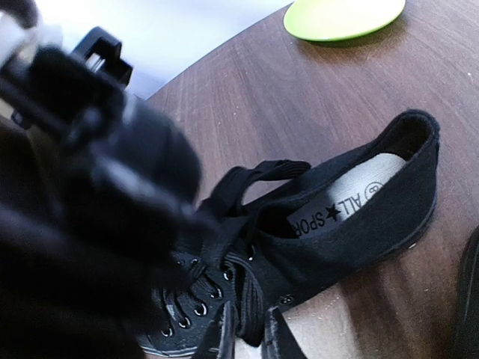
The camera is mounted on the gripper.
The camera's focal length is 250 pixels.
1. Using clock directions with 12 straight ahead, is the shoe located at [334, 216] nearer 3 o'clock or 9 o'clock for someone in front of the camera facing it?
9 o'clock
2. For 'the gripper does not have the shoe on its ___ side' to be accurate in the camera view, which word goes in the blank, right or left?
left
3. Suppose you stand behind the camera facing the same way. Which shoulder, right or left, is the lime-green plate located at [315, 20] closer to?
right
